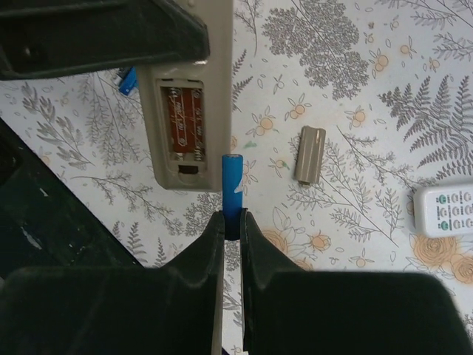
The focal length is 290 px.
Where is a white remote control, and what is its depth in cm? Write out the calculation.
Pixel: (442, 207)
Edges: (442, 186), (446, 236)
Span in the image = sqrt((446 - 442)**2 + (236 - 186)**2) = 50 px
True span ~ 4.7 cm
Depth = focal length * true span / span in the image = 290 * 4.7 / 50 = 27.3 cm
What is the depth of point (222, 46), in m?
0.129
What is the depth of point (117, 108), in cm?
30.0
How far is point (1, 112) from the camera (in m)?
0.304
